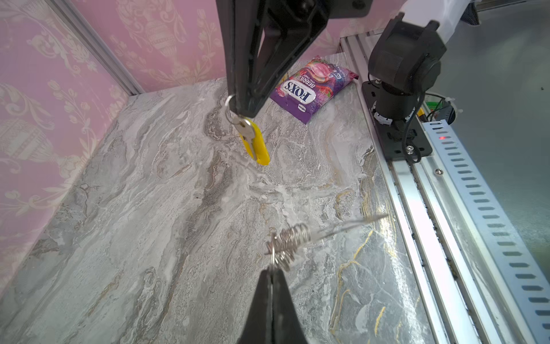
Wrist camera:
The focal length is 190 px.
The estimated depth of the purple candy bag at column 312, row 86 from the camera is 44 centimetres.
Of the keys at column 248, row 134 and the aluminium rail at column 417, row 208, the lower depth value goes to the keys.
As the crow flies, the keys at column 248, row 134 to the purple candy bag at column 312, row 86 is 36 centimetres.
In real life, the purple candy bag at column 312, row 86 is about 15 centimetres long.
